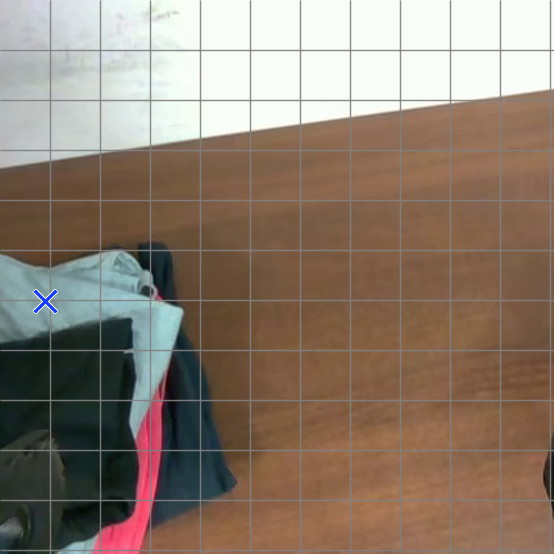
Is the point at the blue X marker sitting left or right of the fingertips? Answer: My answer: left.
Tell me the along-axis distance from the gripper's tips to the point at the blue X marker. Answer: That'd be 26.1 cm.
